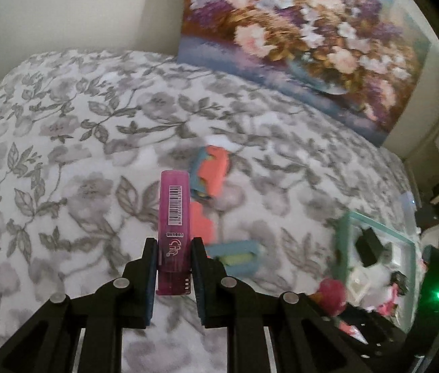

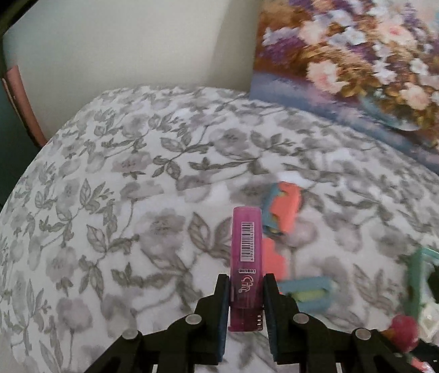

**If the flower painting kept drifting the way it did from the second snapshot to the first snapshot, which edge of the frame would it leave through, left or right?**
Left

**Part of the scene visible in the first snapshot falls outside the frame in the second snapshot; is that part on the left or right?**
Right

